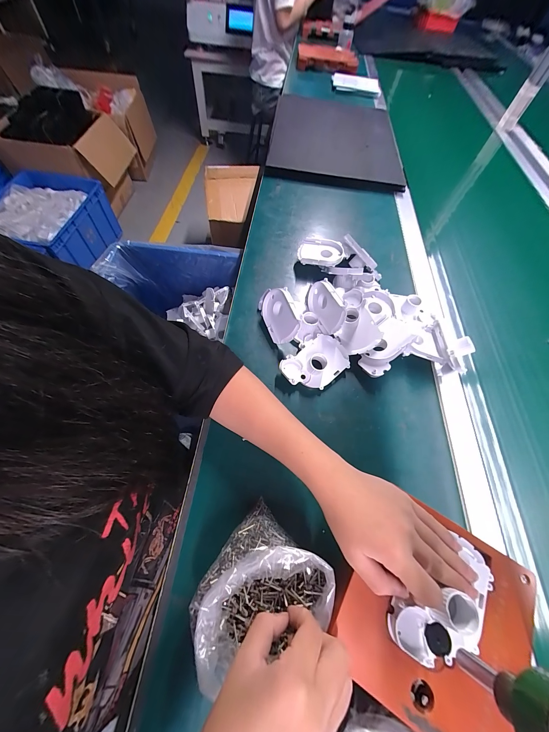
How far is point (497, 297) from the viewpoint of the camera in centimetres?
125.2

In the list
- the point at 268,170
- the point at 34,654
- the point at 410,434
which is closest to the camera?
the point at 34,654

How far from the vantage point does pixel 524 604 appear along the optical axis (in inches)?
8.95

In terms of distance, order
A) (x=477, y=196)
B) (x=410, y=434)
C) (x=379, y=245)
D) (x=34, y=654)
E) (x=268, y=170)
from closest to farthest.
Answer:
1. (x=34, y=654)
2. (x=410, y=434)
3. (x=379, y=245)
4. (x=268, y=170)
5. (x=477, y=196)

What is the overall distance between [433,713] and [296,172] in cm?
89.0

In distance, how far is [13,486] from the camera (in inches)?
5.83

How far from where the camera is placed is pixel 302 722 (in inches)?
5.91

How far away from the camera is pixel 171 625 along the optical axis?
0.847ft

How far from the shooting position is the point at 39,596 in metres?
0.148

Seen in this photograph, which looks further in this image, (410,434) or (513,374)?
(513,374)

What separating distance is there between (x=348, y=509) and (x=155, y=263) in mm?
799

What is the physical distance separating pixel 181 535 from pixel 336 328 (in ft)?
1.123

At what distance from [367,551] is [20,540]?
24.0 centimetres

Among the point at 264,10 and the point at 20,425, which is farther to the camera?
the point at 264,10

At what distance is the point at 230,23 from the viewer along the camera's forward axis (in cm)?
140.1

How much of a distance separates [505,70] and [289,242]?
1.445 metres

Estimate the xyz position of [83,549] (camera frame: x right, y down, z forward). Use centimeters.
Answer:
(-12.6, 12.0, 16.8)

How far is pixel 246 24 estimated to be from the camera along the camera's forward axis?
1240 mm

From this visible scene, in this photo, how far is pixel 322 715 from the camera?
0.156 meters

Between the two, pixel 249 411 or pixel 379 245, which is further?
pixel 379 245

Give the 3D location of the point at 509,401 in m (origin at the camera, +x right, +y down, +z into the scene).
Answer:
(1.312, 0.200, 1.423)

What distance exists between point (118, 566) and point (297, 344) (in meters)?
0.335

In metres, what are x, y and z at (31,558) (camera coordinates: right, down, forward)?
(-0.140, 0.111, 0.147)
